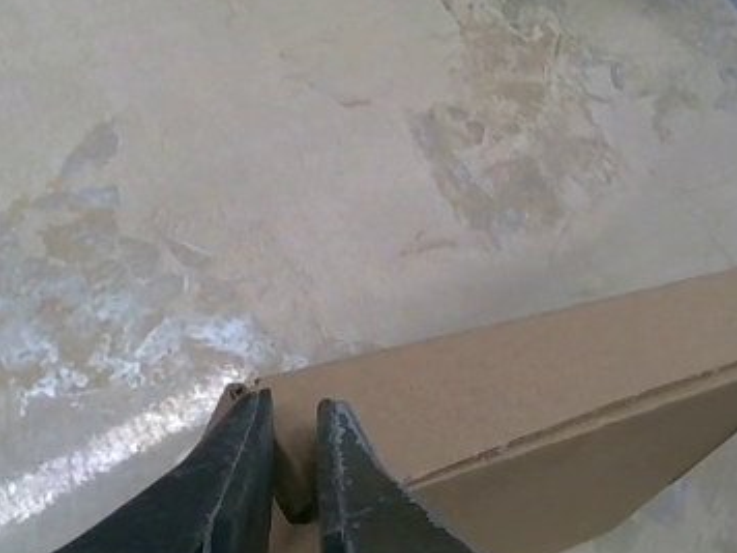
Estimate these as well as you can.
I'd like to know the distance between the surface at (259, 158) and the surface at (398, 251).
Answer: 7.3 cm
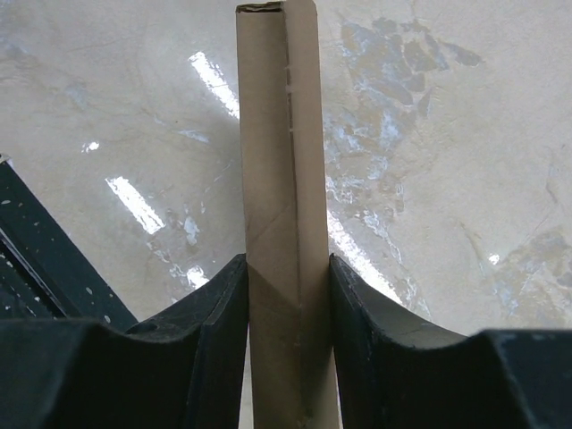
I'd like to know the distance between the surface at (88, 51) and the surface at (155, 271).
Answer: 17.4 cm
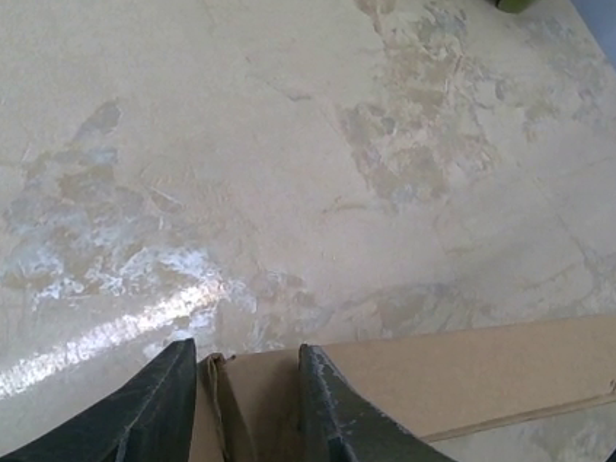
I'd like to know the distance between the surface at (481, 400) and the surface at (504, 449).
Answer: 20.4 cm
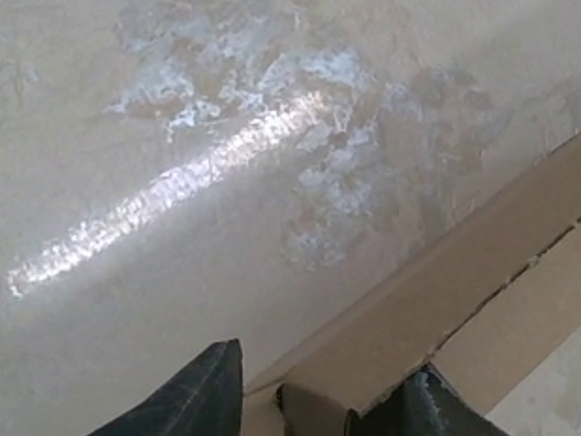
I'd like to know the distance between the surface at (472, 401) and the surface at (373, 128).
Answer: 17.5 cm
